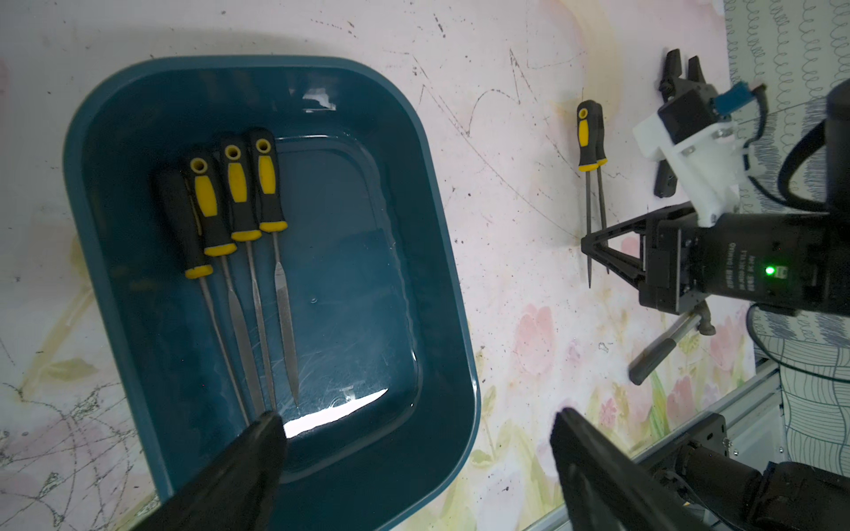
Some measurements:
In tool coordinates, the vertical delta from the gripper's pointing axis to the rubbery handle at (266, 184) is 4 cm up.
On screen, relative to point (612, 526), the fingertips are higher.
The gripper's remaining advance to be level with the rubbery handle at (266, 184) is 13 cm.
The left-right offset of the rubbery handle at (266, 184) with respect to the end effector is 10 cm left.
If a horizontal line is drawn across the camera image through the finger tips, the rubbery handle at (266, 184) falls above it.
